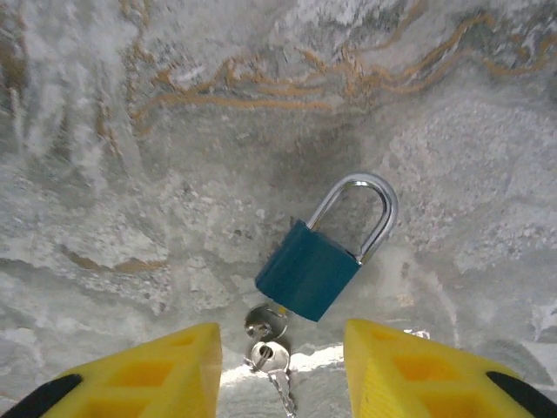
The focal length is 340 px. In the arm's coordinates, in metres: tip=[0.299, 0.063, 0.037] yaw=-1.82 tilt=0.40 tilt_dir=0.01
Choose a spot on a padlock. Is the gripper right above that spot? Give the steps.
Padlock: at (310, 269)
Spot straight below the gripper: (288, 316)
Gap right in the image ≈ 0.007 m
Gap up in the image ≈ 0.016 m
Image right, in the arm's axes = (cos(yaw), sin(yaw)) = (cos(-1.82), sin(-1.82)) = (-0.247, -0.969)
Image up, in the arm's axes = (-sin(yaw), cos(yaw)) = (0.969, -0.247)
Move = gap right * image right + gap up * image up = 0.007 * (-0.247, -0.969) + 0.016 * (0.969, -0.247) = (0.014, -0.011) m
Goal = tip + move = (0.299, 0.063) + (0.014, -0.011) = (0.313, 0.052) m
Distance to move = sqrt(0.014^2 + (-0.011)^2) = 0.018 m
Lined up (within 0.02 m)? 0.018 < 0.02, so yes
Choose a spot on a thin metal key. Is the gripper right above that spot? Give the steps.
Thin metal key: at (270, 354)
Spot straight below the gripper: (288, 316)
Gap right in the image ≈ -0.006 m
Gap up in the image ≈ -0.016 m
Image right, in the arm's axes = (cos(yaw), sin(yaw)) = (cos(-1.82), sin(-1.82)) = (-0.247, -0.969)
Image up, in the arm's axes = (-sin(yaw), cos(yaw)) = (0.969, -0.247)
Move = gap right * image right + gap up * image up = -0.006 * (-0.247, -0.969) + (-0.016) * (0.969, -0.247) = (-0.014, 0.010) m
Goal = tip + move = (0.299, 0.063) + (-0.014, 0.010) = (0.285, 0.073) m
Distance to move = sqrt((-0.014)^2 + 0.010^2) = 0.017 m
Lined up (within 0.02 m)? 0.017 < 0.02, so yes
